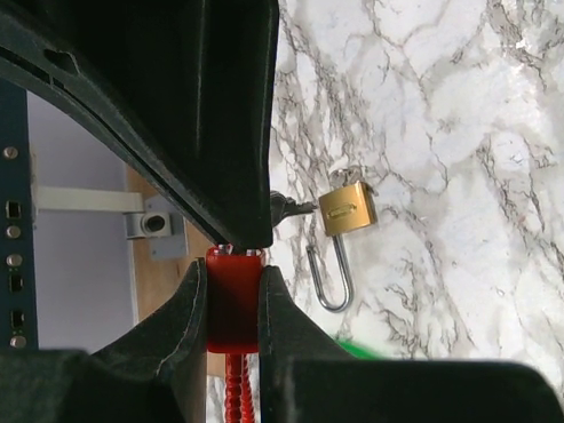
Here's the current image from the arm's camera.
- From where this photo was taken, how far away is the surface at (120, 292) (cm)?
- 75.9 centimeters
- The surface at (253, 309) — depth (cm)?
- 13.3 centimeters
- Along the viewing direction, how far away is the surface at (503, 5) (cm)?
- 38.7 centimeters
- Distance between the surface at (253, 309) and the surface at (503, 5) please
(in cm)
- 38.0 centimeters
